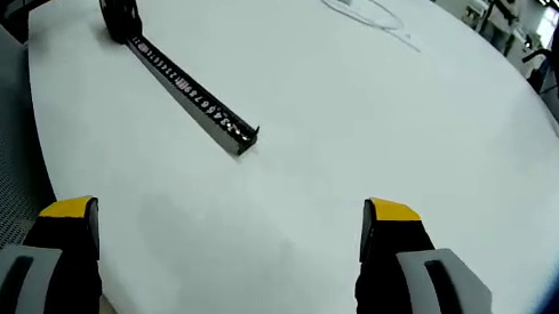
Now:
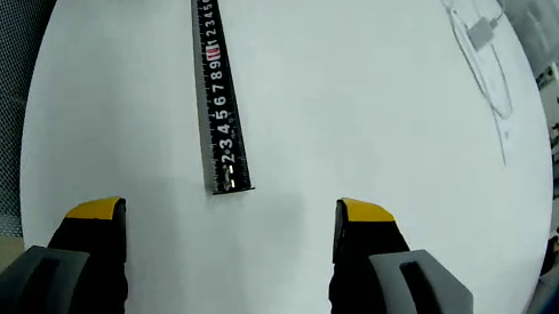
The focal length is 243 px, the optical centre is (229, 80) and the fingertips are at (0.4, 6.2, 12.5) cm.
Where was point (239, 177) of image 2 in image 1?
[246, 132]
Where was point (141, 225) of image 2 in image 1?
[189, 214]
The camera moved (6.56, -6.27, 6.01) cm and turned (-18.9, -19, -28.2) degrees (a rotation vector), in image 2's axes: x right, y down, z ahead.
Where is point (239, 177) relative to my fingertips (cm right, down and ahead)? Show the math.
Match in image 1: (246, 132)
Lens distortion: small
With the camera's turn undone = (246, 132) rotated by (18.9, 19, 28.2) degrees = (319, 77)
Disparity in y = 77 - 177 = -100 px
Pixels from centre = 77 - 80 = -3 px
Depth = (focal length * move down - pixels from centre * move ahead) / disparity = (243 * (-6.27) - (-3) * 6.01) / (-100) = (-1523.61 - (-18.03)) / (-100) = -1505.58 / (-100) = 15.1 cm
Right of the camera: about 0.7 cm
Down from the camera: about 6.3 cm
Offset = (right, down, depth) - fingertips = (0.7, 6.3, 15.1) - (0.4, 6.2, 12.5) = (0.3, 0.1, 2.6) cm
Between the fingers? no
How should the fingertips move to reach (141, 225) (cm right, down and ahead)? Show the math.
Match in image 1: (189, 214)
Lens distortion: too large to triangulate
Estimated depth: about 13.5 cm
Right of the camera: about -6.0 cm
Down from the camera: about 9.8 cm
Offset = (right, down, depth) - fingertips = (-6.0, 9.8, 13.5) - (0.4, 6.2, 12.5) = (-6.4, 3.6, 1.0) cm
Between the fingers? no
